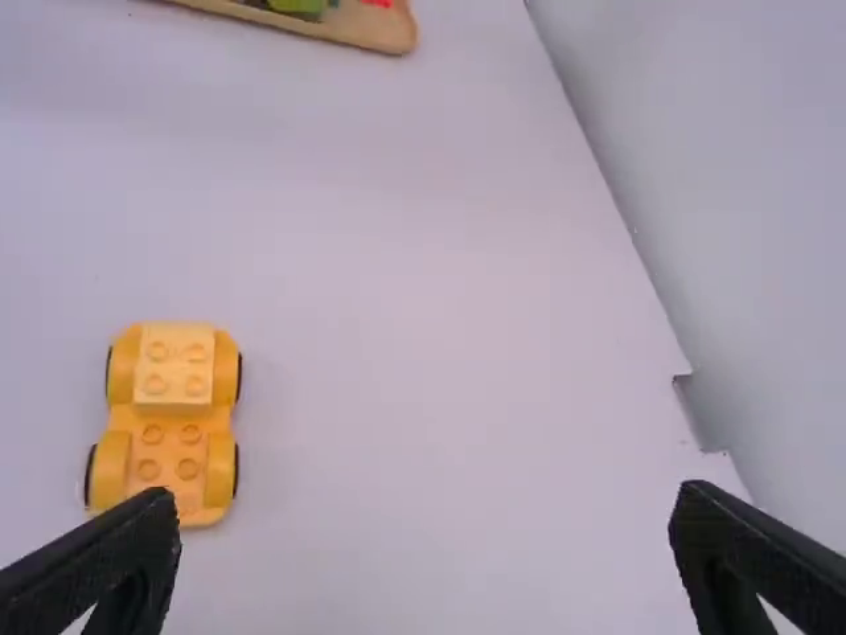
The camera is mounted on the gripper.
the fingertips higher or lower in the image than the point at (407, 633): higher
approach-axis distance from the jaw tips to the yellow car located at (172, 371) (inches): 5.0
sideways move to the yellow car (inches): 4.5 to the left
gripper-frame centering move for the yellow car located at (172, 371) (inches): 4.5 to the left / 1.9 down
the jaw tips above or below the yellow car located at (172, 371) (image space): below
